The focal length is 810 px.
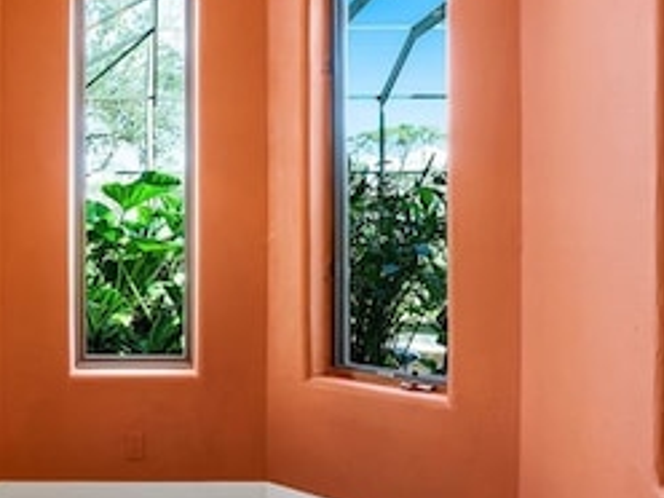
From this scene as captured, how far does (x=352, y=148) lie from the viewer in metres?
3.58

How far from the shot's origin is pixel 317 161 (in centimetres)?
355

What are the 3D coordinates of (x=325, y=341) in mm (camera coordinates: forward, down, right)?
(3585, 395, -49)

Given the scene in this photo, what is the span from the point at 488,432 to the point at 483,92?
1.20 metres

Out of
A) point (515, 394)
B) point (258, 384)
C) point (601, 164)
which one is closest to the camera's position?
point (601, 164)

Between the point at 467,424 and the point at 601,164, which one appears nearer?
the point at 601,164

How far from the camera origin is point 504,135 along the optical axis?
3023mm

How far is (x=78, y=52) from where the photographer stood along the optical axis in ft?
11.6

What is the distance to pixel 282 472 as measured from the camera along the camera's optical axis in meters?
3.60

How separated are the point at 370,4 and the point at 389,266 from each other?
1.10 meters

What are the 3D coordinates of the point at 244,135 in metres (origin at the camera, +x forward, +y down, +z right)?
(3.57, -0.50, -0.39)

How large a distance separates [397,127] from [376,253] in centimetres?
53

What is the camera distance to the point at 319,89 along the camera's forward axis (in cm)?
354

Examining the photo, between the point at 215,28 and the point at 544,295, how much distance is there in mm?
1744

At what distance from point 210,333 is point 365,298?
68cm

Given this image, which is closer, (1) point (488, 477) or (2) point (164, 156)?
(1) point (488, 477)

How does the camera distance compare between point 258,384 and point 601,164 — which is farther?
point 258,384

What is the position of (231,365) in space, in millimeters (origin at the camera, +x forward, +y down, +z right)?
(3601, 515, -454)

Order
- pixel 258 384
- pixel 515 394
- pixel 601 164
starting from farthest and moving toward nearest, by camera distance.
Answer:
pixel 258 384, pixel 515 394, pixel 601 164

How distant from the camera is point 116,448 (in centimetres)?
352

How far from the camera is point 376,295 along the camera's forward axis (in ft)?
11.6

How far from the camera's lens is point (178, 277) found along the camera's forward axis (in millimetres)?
3731

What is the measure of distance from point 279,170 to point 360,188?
0.35m
